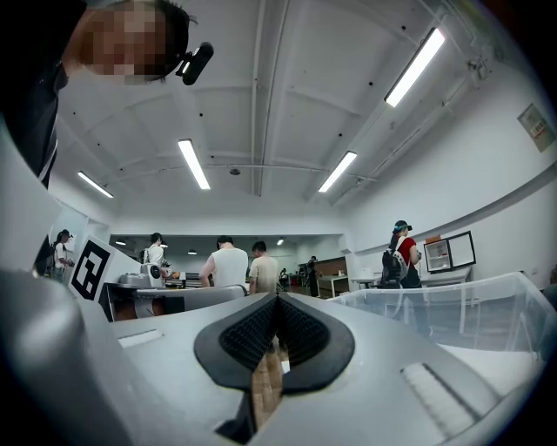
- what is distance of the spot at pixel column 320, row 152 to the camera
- ~96.0in
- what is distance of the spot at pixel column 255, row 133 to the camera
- ~79.6in
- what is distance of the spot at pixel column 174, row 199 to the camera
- ~120.6in
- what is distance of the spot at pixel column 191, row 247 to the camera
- ~178.7in
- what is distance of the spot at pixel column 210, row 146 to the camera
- ~86.6in
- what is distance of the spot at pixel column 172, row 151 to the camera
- ~81.5in
